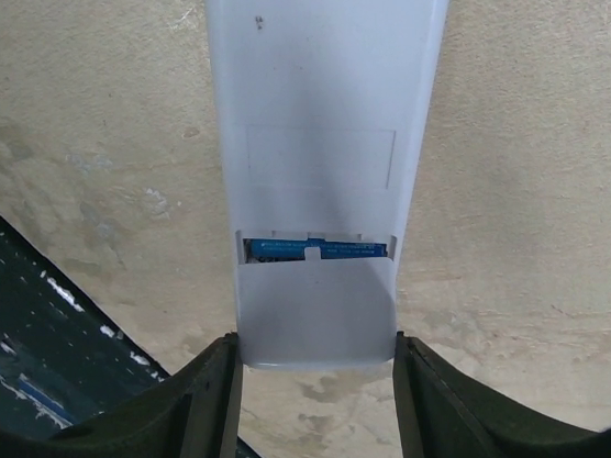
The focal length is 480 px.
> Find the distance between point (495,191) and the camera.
15.2 centimeters
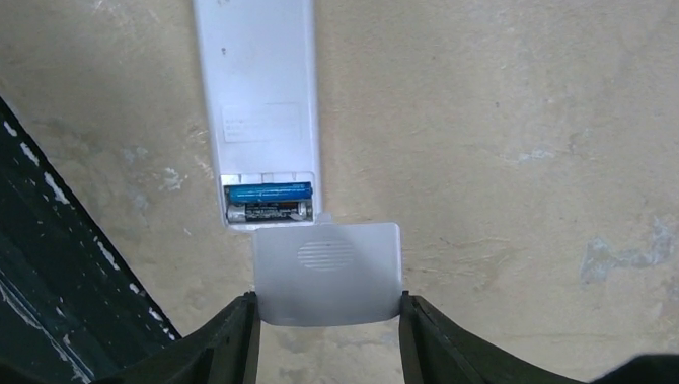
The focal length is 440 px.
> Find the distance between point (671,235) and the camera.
25.9 centimeters
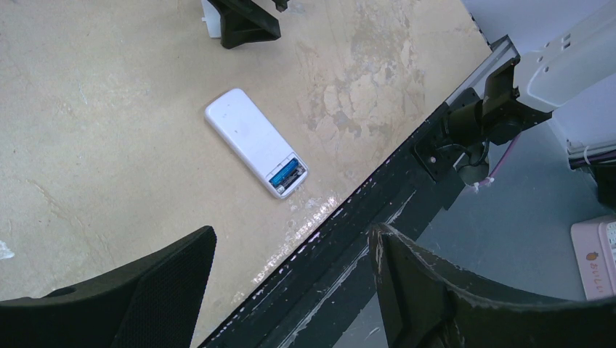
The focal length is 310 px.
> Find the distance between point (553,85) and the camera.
34.1 centimeters
